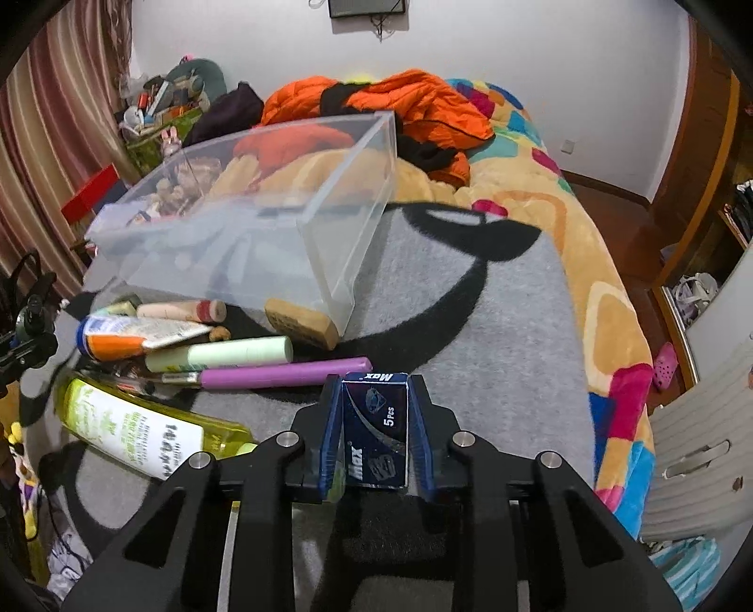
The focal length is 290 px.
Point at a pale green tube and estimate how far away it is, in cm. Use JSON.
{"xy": [221, 356], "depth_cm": 14.8}
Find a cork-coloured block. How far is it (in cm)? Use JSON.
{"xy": [301, 325], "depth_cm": 14.4}
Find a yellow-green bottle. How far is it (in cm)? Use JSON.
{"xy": [137, 433], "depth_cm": 10.0}
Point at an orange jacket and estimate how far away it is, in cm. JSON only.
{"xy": [424, 108], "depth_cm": 57.0}
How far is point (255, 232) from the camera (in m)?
0.116
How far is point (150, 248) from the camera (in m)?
0.154
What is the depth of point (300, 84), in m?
0.605
